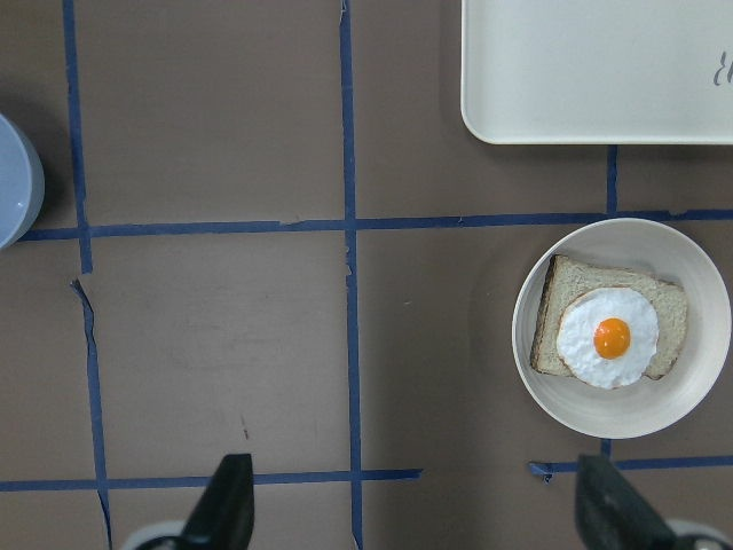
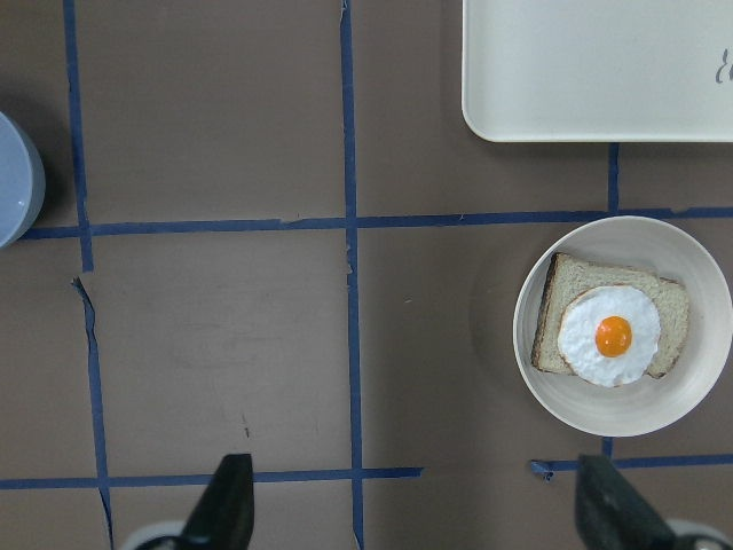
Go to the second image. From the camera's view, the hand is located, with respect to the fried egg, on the left.
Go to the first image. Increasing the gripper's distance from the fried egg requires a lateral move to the left.
